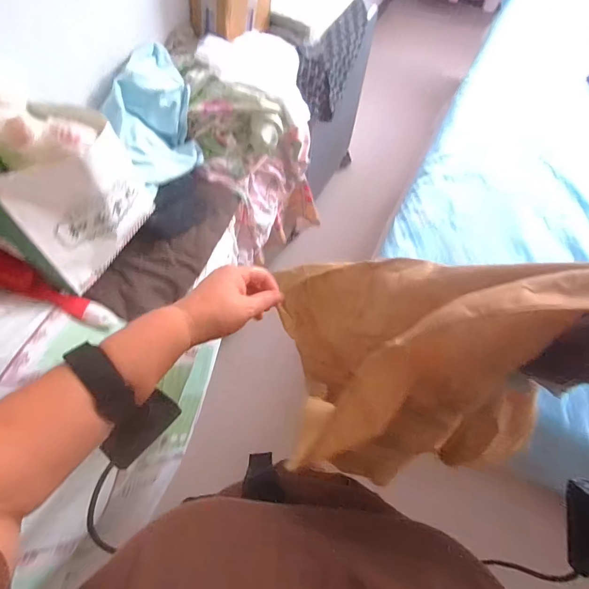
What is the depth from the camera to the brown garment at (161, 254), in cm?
76.4
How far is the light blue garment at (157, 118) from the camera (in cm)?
79.1
